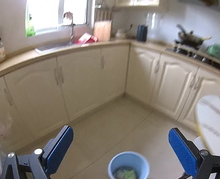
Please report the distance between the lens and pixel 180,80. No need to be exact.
about 1.12 meters
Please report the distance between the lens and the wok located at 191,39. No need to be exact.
about 1.00 meters
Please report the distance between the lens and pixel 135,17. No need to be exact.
about 1.79 meters
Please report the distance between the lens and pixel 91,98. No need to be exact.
about 1.28 meters
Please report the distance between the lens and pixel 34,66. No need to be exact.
about 0.73 meters
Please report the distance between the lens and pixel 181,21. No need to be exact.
about 1.28 meters
